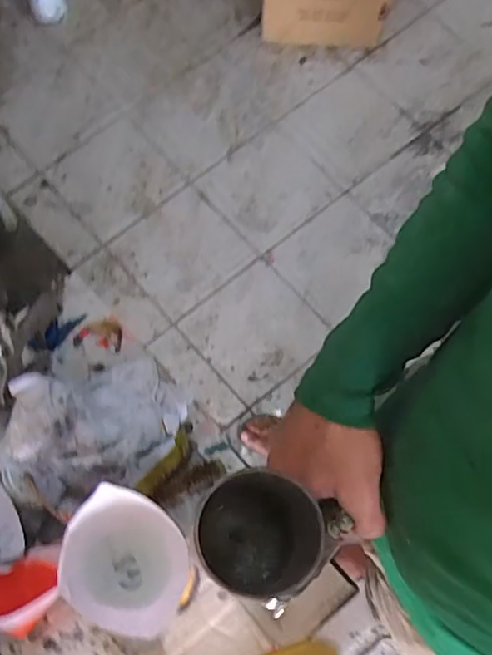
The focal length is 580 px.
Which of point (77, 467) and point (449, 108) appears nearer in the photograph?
point (77, 467)

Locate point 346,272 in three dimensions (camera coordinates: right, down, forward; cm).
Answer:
(26.5, -13.0, 162.0)

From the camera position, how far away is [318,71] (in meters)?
1.809

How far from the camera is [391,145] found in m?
1.761

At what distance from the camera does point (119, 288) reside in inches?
62.12

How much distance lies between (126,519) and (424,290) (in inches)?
12.60

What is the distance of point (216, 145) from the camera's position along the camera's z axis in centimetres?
179.0

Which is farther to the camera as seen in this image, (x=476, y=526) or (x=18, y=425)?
(x=18, y=425)

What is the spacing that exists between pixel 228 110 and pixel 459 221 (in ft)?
5.102

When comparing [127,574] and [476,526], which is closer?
[476,526]

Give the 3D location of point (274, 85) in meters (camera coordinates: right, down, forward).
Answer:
(0.071, -0.638, 1.769)

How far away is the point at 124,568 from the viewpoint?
0.531 m

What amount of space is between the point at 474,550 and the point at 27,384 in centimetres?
48.2

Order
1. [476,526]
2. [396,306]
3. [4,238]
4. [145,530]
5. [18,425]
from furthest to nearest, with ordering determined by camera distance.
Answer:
[4,238] > [18,425] > [145,530] > [396,306] > [476,526]

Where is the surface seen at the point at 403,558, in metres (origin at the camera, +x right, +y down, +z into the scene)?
(0.110, 0.163, 0.385)

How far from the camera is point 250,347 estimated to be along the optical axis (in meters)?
1.505

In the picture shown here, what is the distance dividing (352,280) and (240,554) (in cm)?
127.7

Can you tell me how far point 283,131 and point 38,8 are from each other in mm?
861

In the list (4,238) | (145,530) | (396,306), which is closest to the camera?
(396,306)

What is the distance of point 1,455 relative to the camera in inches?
22.51

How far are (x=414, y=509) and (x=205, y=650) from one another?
353 mm

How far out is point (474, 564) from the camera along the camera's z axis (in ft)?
0.995

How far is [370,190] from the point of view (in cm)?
169.1
